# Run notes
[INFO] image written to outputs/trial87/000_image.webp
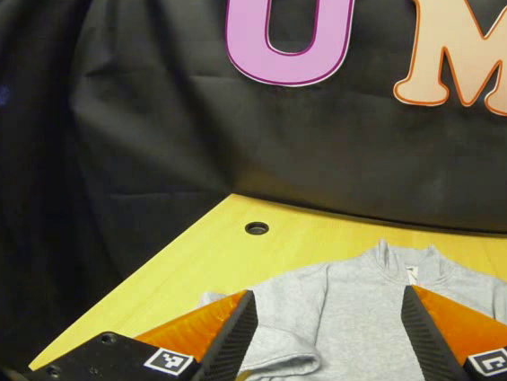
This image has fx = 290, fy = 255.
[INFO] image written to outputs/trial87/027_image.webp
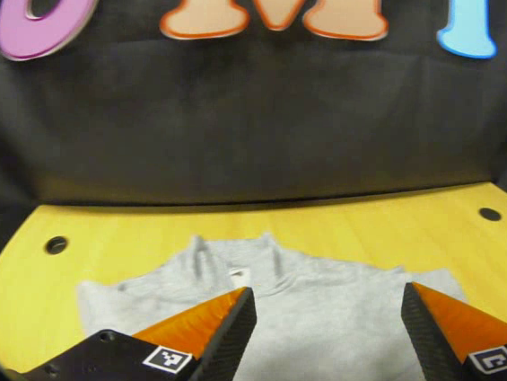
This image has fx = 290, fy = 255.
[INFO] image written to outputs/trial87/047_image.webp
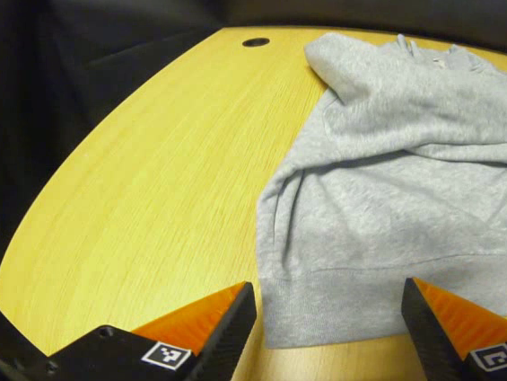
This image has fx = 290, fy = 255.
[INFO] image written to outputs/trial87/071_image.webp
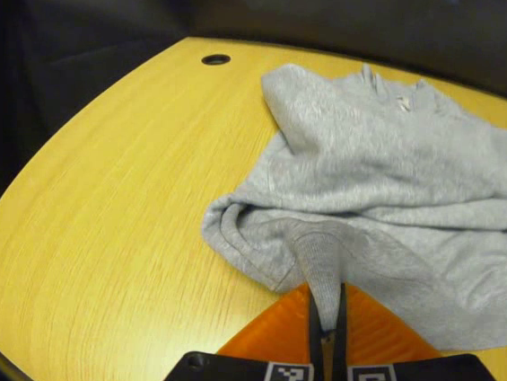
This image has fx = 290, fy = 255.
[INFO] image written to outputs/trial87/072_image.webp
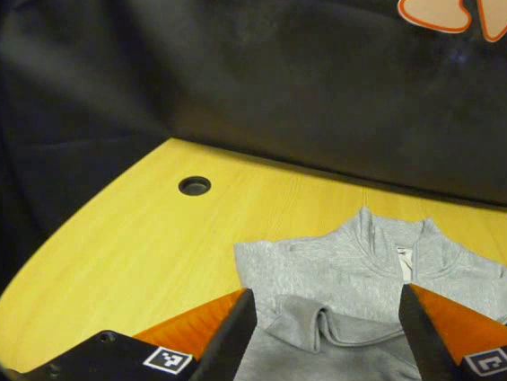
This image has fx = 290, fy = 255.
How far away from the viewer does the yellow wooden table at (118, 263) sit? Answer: ~12.0 inches
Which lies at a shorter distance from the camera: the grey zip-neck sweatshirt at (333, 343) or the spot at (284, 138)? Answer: the grey zip-neck sweatshirt at (333, 343)
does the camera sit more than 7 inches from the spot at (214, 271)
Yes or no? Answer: yes
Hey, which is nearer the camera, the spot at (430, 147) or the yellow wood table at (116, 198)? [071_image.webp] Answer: the spot at (430, 147)
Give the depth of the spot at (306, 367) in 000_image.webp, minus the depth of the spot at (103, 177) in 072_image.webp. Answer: -11.3 inches
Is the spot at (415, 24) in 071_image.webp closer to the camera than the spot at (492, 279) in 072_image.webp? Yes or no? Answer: no
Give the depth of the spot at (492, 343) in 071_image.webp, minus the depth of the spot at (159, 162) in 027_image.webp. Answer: -11.9 inches
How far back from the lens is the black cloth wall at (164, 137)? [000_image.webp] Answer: ~26.7 inches
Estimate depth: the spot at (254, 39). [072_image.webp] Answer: ~14.4 inches
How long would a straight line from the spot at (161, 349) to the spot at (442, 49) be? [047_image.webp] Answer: ~22.8 inches
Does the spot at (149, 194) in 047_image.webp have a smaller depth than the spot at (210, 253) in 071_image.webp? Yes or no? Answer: no
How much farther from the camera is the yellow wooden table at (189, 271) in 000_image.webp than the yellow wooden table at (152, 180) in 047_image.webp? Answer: 8.6 inches
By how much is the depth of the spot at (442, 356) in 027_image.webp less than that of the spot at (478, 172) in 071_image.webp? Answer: 5.5 inches
